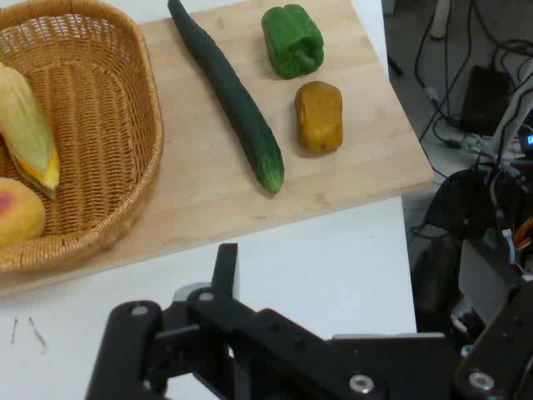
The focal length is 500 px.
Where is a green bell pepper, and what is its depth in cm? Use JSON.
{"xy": [293, 37], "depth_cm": 61.2}
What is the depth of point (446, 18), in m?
1.41
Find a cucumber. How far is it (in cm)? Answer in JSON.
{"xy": [254, 132], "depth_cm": 57.3}
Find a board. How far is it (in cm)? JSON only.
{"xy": [210, 199], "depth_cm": 57.6}
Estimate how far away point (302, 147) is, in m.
0.61
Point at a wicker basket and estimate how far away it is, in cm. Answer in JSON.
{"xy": [80, 52], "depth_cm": 68.2}
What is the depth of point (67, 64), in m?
0.68
